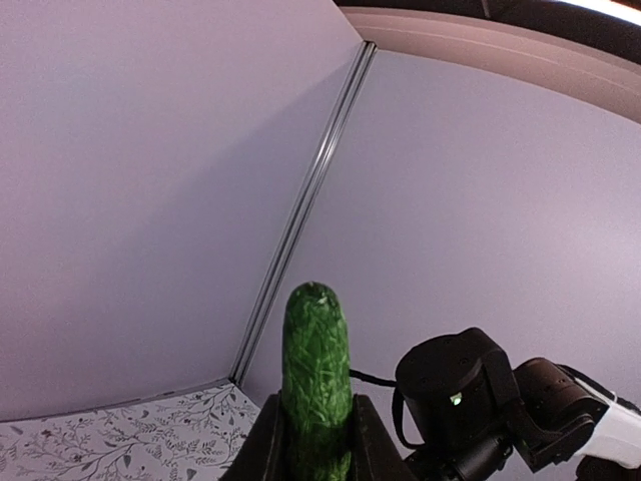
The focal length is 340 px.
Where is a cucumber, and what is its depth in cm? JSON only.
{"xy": [316, 391], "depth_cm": 7.9}
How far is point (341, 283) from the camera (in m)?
0.75
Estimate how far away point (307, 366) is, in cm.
8.0
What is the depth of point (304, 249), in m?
0.81
